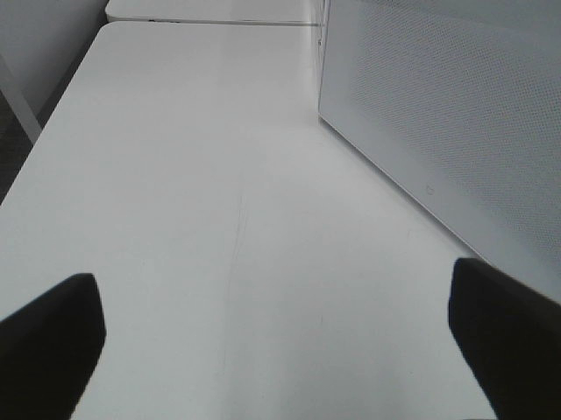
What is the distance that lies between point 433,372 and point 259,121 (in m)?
0.342

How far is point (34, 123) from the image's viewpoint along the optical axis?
611 millimetres

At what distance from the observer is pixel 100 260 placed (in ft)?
1.375

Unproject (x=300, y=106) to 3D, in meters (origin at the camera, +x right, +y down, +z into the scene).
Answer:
(0.028, -0.111, 0.568)

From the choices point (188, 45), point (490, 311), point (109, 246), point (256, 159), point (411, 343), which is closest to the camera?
point (490, 311)

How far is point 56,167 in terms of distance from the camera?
500 mm

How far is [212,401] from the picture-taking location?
0.337m

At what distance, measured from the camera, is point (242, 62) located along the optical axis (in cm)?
63.2

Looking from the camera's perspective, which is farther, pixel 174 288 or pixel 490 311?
pixel 174 288

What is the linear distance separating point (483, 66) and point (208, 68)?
402 mm

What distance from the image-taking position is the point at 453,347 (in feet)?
1.190

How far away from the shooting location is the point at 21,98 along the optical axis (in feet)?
1.891

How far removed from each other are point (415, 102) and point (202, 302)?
264 mm

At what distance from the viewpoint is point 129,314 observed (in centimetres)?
38.3

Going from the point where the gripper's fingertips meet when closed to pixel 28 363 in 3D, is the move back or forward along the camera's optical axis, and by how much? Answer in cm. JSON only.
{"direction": "back", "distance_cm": 3.3}

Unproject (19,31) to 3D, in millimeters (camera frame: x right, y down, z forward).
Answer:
(-337, -208, 567)

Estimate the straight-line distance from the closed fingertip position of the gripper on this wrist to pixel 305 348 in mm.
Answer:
262

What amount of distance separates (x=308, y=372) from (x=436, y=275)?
0.151 metres

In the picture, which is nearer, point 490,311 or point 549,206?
point 490,311

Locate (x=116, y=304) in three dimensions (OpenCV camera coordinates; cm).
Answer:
(-14.5, 10.2, 38.9)

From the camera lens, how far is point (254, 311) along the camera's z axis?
38.4cm

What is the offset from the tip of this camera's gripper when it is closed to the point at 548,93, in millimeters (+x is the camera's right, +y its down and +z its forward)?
(178, -96, 168)

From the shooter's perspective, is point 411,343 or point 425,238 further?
point 425,238

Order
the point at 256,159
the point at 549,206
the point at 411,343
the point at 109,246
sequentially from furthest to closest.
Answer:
1. the point at 256,159
2. the point at 109,246
3. the point at 411,343
4. the point at 549,206

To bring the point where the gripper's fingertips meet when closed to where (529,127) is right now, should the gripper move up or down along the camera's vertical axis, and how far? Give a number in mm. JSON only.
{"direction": "up", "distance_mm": 77}

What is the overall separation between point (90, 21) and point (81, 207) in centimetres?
40.8

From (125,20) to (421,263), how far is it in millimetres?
613
